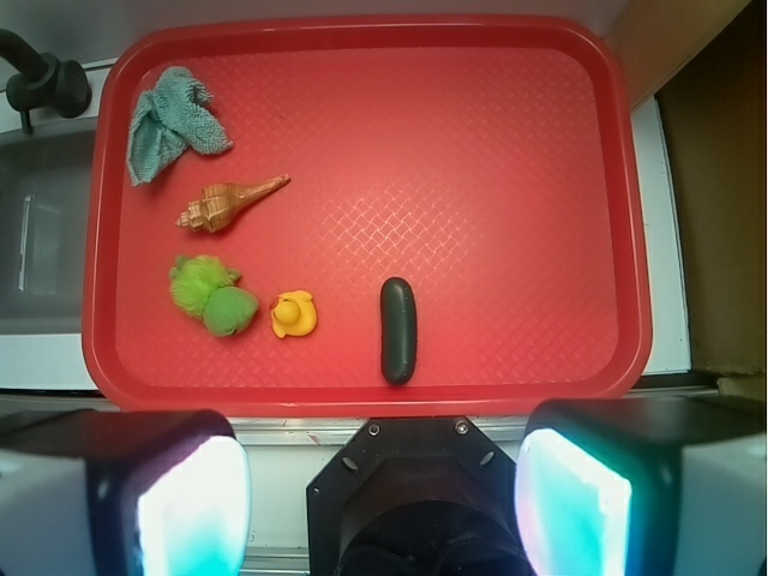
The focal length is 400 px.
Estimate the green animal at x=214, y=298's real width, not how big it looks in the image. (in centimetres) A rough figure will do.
approximately 4 cm
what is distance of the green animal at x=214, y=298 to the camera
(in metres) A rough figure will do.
approximately 0.26 m
